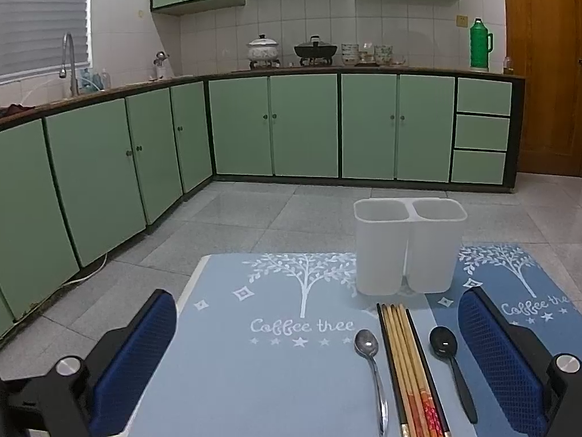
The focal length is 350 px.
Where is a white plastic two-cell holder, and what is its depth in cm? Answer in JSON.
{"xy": [401, 235], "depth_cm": 44.0}
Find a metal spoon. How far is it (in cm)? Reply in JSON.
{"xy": [366, 344], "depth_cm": 38.2}
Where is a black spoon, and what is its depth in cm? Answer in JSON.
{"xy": [442, 341], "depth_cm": 36.6}
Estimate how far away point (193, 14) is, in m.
2.668
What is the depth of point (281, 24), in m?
2.573
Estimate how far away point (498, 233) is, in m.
1.653
